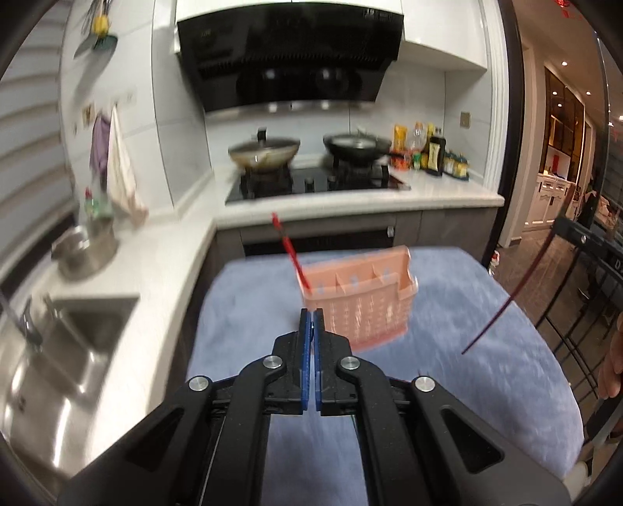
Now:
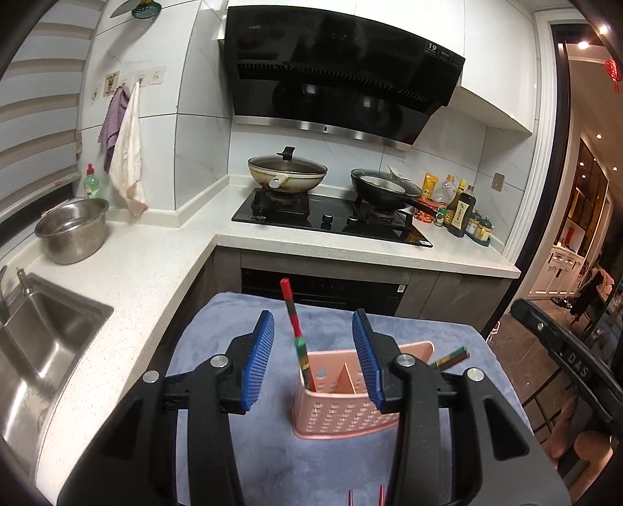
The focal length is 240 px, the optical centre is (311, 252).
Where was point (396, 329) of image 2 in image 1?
hidden
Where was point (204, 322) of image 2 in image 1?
[220, 288]
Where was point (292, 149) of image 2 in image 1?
[265, 130]
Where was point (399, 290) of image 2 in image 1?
[389, 234]
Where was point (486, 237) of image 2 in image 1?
[464, 173]
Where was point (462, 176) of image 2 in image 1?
[430, 121]
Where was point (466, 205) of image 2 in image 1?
[437, 146]
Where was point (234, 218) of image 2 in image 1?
[226, 202]
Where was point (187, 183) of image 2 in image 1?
[179, 181]
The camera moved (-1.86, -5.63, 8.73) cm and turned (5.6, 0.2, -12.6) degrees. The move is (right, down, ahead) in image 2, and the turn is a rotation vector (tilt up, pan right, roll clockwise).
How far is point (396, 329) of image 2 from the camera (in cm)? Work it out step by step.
In image 1: hidden, so can't triangulate
Depth ~ 51.0 cm
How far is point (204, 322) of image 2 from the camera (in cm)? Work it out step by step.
In image 1: (220, 288)
Lens distortion: too large to triangulate
Depth ~ 45.4 cm
